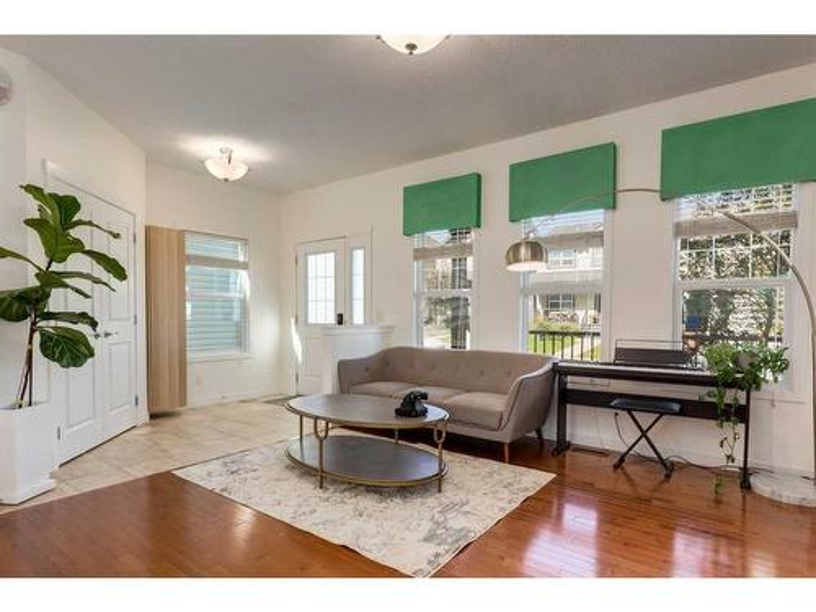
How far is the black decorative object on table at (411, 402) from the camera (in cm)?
310.7
